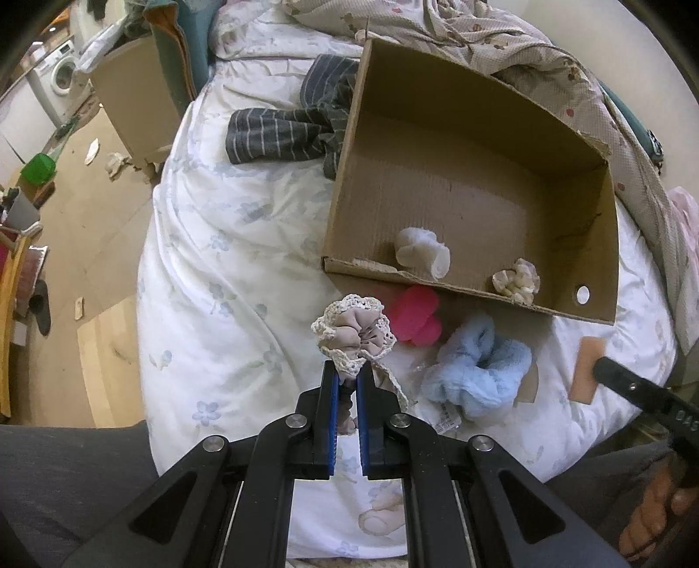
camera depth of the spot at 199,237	224 mm
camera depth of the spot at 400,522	167 mm
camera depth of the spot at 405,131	242 mm
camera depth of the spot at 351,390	118 mm
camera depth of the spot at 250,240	228 mm
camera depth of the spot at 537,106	149 mm
